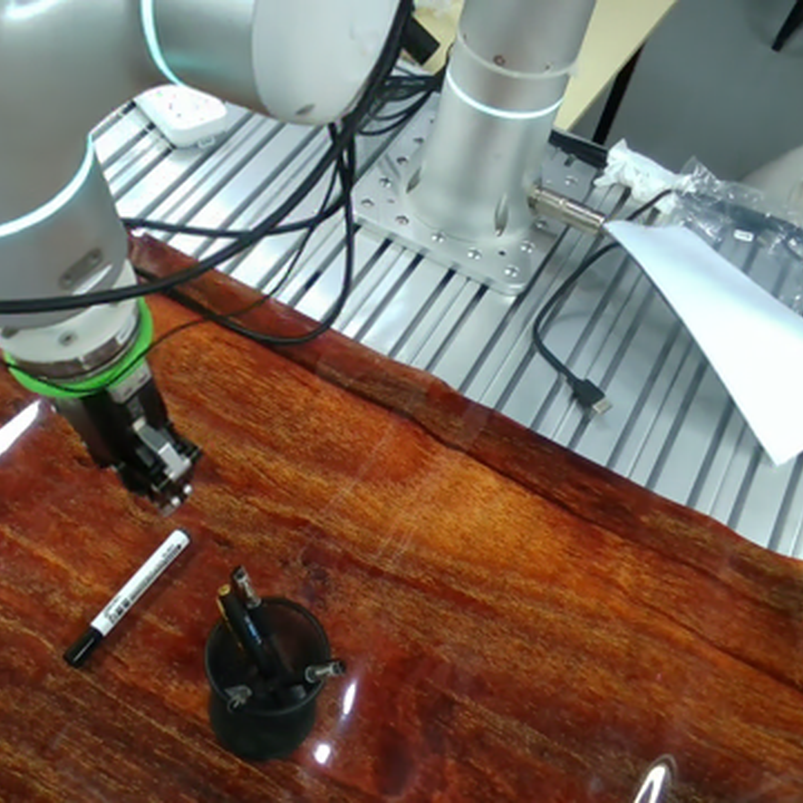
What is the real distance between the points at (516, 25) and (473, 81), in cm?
7.6
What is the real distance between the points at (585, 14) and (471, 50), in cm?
11.0
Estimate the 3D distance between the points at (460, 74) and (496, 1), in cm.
8.9
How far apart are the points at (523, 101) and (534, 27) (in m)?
0.080
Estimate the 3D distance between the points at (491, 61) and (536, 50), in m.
0.044
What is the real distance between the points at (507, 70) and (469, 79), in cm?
4.4
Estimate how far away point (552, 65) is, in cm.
97.5
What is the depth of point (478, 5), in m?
0.963
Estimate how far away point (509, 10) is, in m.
0.936
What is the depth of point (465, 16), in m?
0.988
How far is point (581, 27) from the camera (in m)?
0.959
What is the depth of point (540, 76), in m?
0.981
